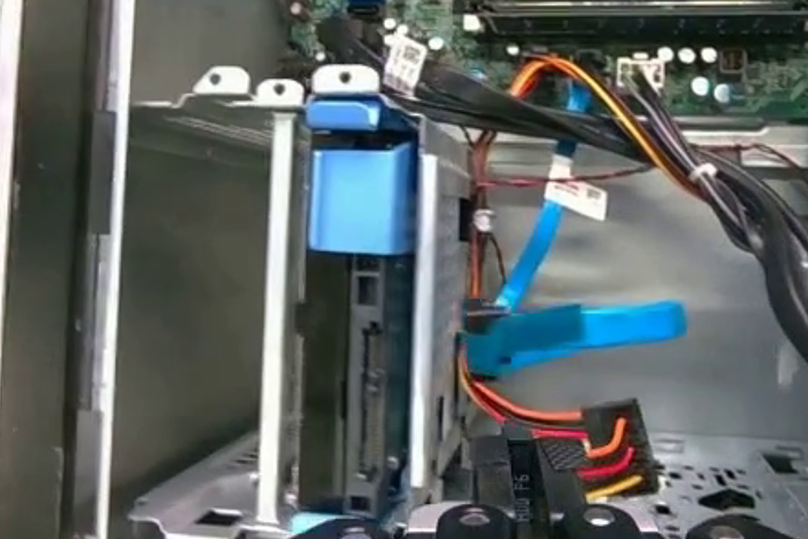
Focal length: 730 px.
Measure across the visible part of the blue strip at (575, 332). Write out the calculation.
Real size ≈ 1.3 cm
Edges: (569, 305), (579, 350)
Size in the image = √((579 - 569)² + (350 - 305)²) = 46 px
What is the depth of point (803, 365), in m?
0.263
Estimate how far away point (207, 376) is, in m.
0.272
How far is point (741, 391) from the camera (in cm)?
32.0
